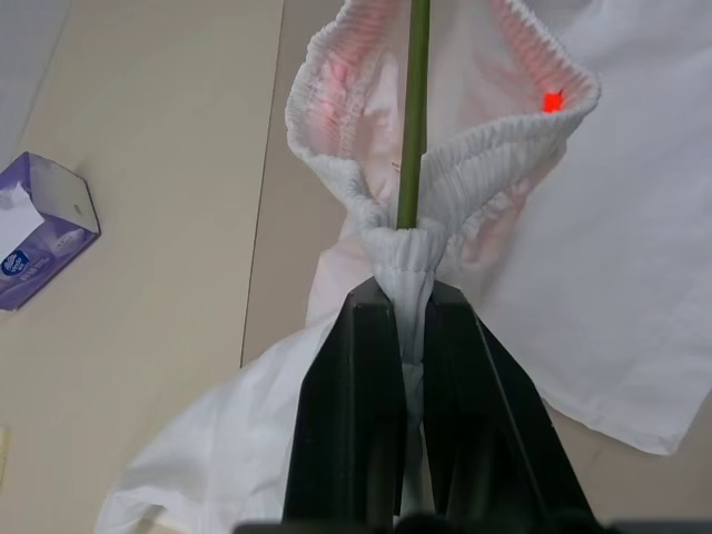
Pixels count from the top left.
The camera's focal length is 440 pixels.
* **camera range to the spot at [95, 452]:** 32.0 centimeters.
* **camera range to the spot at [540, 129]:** 9.6 centimeters.
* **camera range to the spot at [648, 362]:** 19.5 centimeters.
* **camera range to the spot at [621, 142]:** 23.2 centimeters.
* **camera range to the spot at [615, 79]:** 24.6 centimeters.
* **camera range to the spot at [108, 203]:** 43.2 centimeters.
